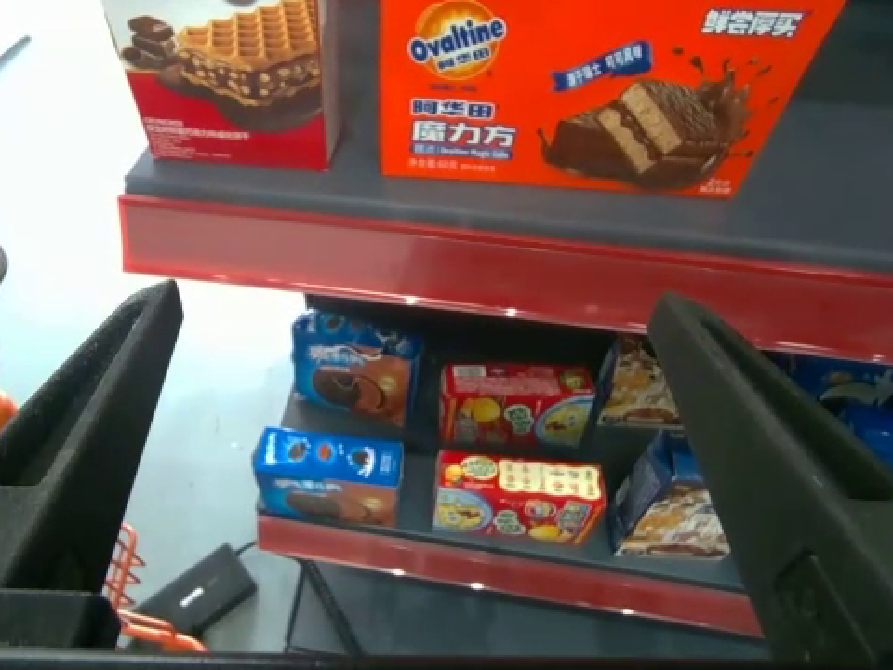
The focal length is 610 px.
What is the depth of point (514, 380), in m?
0.632
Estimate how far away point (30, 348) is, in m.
1.574
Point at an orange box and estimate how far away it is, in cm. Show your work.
Pixel: (592, 93)
Opposite edges: (382, 98), (789, 98)
Apparent size = 789 - 382 = 407 px
Real size ≈ 17.3 cm
Distance = focal length × real size / apparent size = 610 × 17.3 / 407 = 25.9 cm
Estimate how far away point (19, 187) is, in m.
1.991
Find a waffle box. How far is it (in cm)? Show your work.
Pixel: (227, 62)
Opposite edges: (131, 84), (335, 84)
Apparent size = 335 - 131 = 204 px
Real size ≈ 10.0 cm
Distance = focal length × real size / apparent size = 610 × 10.0 / 204 = 29.9 cm
